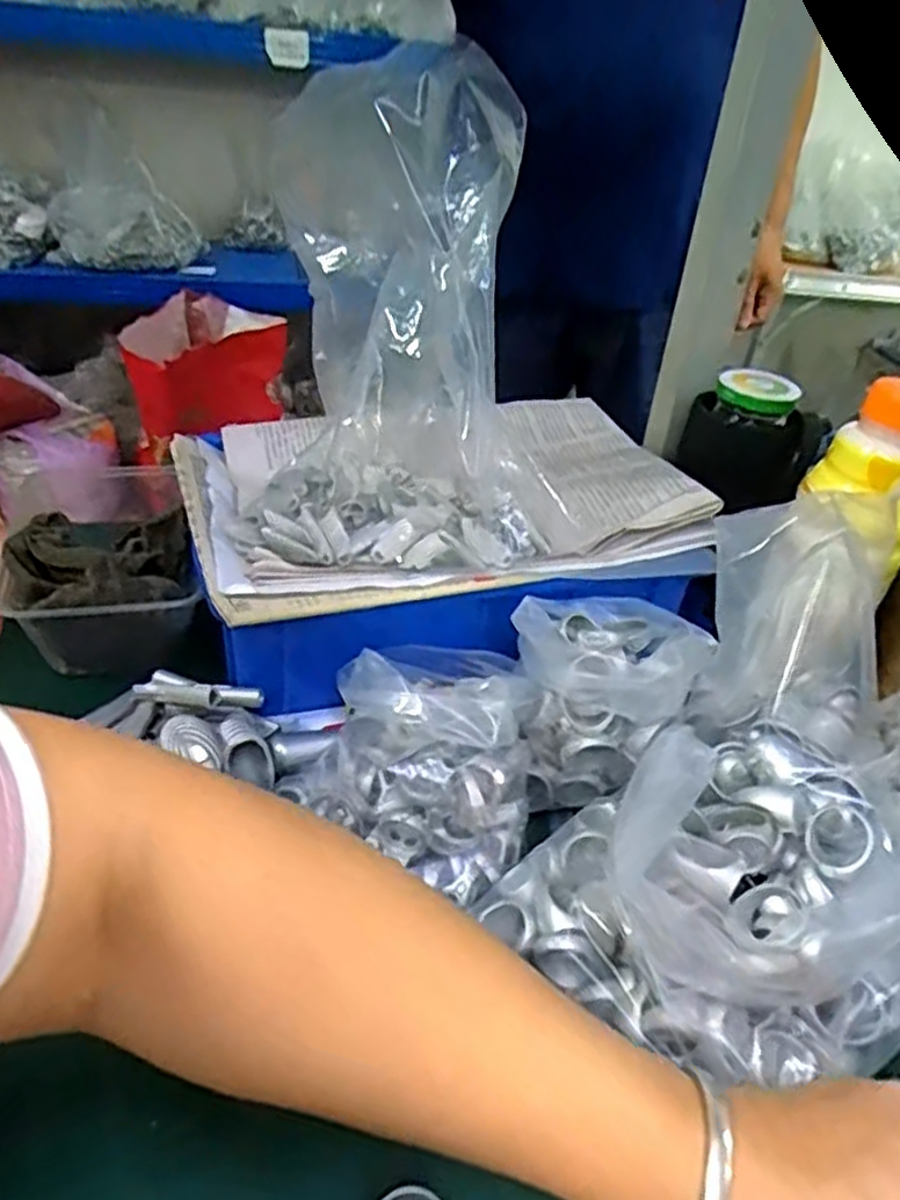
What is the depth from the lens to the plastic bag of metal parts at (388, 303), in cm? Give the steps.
Opposite edges: (404, 43), (428, 570)
Actual span parallel to the image plane ≈ 27.0 cm
Span in pixels = √((428 − 404)² + (570 − 43)²) = 528 px
Focal length ≈ 810 px
Distance from the camera = focal length × actual span ÷ span in pixels = 810 × 27.0 ÷ 528 = 41.4 cm
